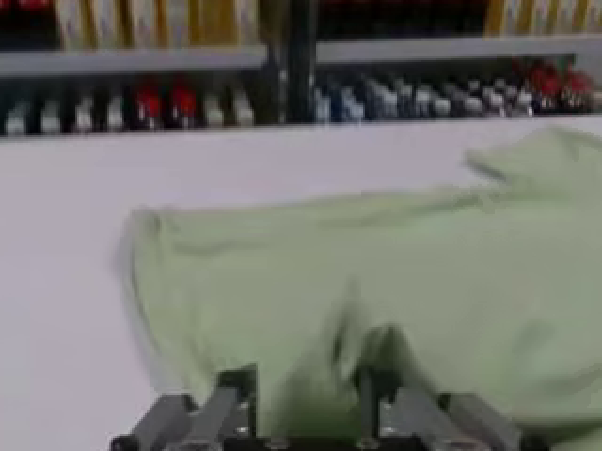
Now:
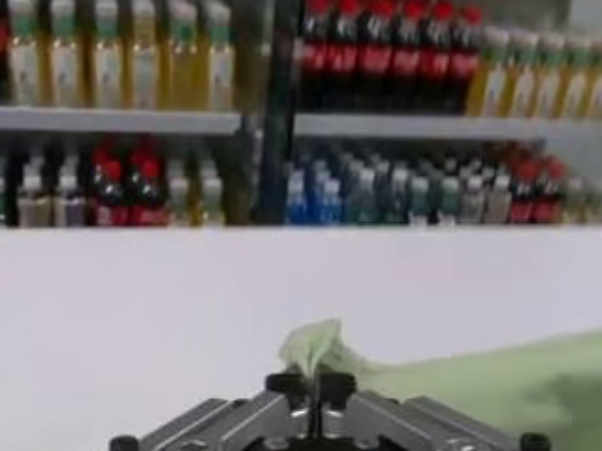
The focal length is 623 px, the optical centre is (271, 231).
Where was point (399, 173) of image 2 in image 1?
[422, 95]
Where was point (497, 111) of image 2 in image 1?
[516, 29]
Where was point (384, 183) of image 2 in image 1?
[408, 104]
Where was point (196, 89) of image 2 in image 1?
[225, 26]
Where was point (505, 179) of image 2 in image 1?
[527, 95]
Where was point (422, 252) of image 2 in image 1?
[402, 141]
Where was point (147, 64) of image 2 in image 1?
[178, 6]
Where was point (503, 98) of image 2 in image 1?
[521, 15]
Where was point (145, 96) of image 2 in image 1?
[179, 36]
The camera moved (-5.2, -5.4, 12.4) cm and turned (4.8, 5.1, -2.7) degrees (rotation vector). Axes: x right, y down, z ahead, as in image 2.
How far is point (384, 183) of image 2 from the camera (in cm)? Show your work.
Match in image 1: (408, 104)
Lens distortion: small
Corrected for the turn = (408, 104) rotated by (-4.8, -5.1, 2.7) degrees = (354, 164)
Disparity in x = 354 - 384 = -30 px
Pixels from centre = 354 - 271 = 83 px
Depth = (focal length * move right - pixels from centre * move ahead) / disparity = (623 * (-5.2) - 83 * 12.4) / (-30) = (-3239.6 - 1029.2) / (-30) = -4268.8 / (-30) = 142.3 cm
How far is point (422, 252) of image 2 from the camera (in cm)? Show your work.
Match in image 1: (402, 141)
Lens distortion: small
Corrected for the turn = (402, 141) rotated by (-4.8, -5.1, 2.7) degrees = (347, 200)
Disparity in x = 347 - 422 = -75 px
Pixels from centre = 347 - 271 = 76 px
Depth = (focal length * move right - pixels from centre * move ahead) / disparity = (623 * (-5.2) - 76 * 12.4) / (-75) = (-3239.6 - 942.4) / (-75) = -4182 / (-75) = 55.8 cm
